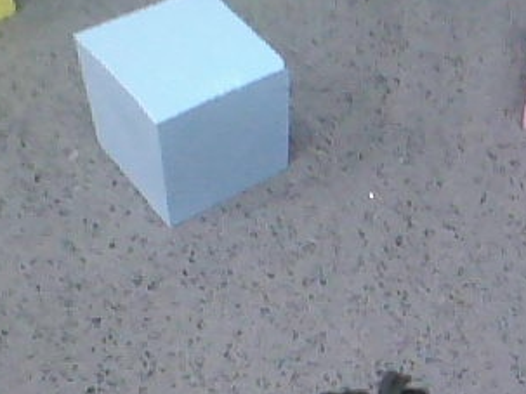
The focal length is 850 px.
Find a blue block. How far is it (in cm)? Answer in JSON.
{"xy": [186, 87], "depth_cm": 31.6}
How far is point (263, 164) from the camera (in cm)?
36.2
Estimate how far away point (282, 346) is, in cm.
32.0
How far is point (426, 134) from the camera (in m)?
0.395
